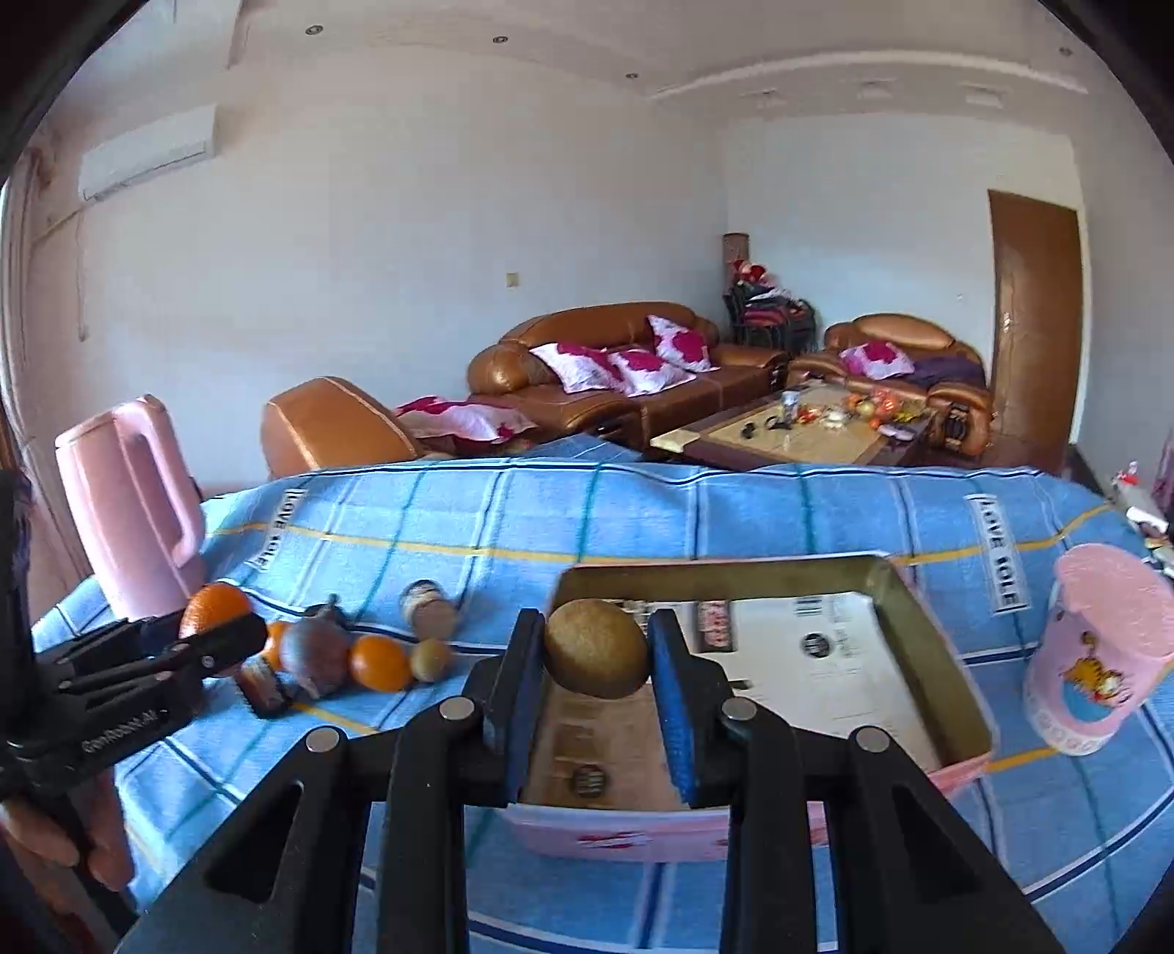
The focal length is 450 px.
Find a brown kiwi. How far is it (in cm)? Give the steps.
Position in the image: (595, 649)
Opposite edges: (545, 649), (648, 649)
Apparent size = 648 - 545 = 103 px
Actual size ≈ 2.6 cm
Depth = focal length · actual size / apparent size = 450 · 2.6 / 103 = 11.4 cm
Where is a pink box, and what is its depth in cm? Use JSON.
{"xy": [947, 661], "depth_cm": 15.1}
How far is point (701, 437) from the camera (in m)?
1.505
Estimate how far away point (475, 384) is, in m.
2.410
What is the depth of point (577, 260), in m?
2.737
